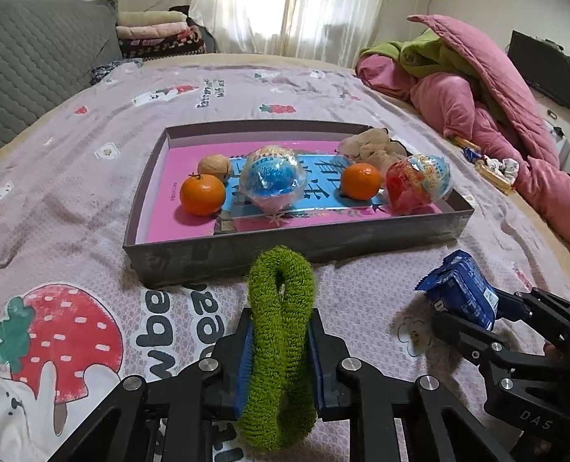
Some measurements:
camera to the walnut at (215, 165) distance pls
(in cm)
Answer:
22.1
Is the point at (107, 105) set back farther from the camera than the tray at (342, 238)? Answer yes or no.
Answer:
Yes.
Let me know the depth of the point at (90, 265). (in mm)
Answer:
151
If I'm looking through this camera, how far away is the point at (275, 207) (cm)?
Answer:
18.9
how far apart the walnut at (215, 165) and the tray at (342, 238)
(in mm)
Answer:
131
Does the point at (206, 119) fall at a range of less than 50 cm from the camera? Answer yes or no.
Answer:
Yes.
